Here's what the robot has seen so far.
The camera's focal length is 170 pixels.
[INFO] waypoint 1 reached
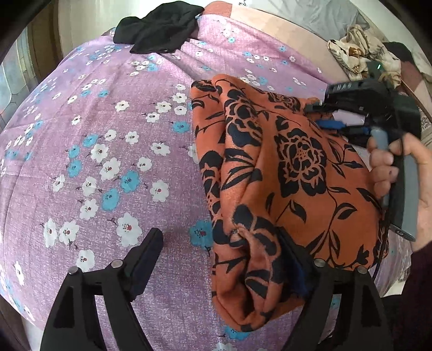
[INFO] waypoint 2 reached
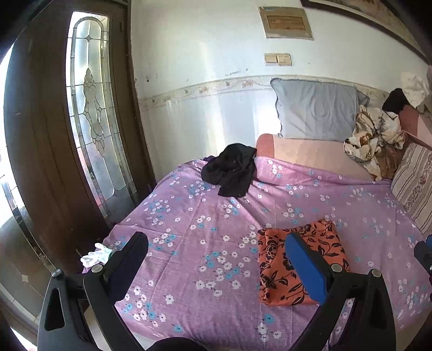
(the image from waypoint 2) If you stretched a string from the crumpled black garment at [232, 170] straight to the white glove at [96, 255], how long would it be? 0.717 m
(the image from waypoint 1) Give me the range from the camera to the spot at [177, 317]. 0.096 m
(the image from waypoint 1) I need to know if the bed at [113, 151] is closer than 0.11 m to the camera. no
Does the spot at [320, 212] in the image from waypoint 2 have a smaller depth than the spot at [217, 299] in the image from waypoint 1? no
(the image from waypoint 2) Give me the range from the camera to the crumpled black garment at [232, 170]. 0.835 m
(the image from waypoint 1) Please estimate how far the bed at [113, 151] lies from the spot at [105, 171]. 0.028 m
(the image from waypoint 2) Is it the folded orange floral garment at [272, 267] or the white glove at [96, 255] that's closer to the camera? the folded orange floral garment
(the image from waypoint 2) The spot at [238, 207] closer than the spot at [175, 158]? yes
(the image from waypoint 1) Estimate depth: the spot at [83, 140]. 0.153 m
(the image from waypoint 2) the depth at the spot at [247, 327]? 0.251 m
